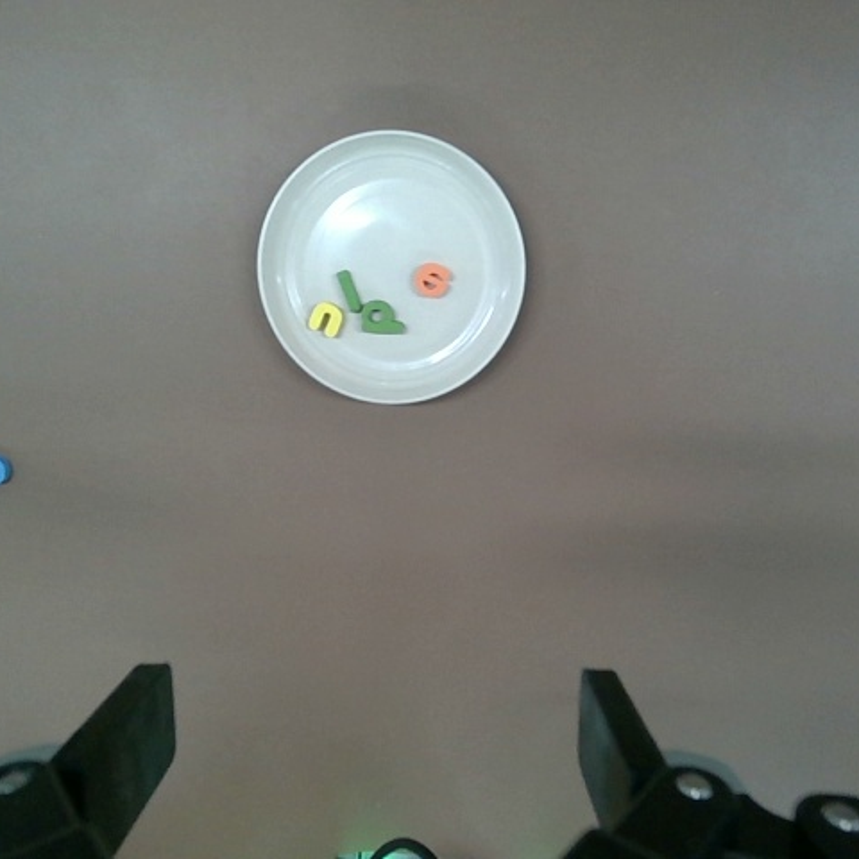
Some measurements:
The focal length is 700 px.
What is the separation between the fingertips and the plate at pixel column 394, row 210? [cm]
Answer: Looks like 42.4 cm.
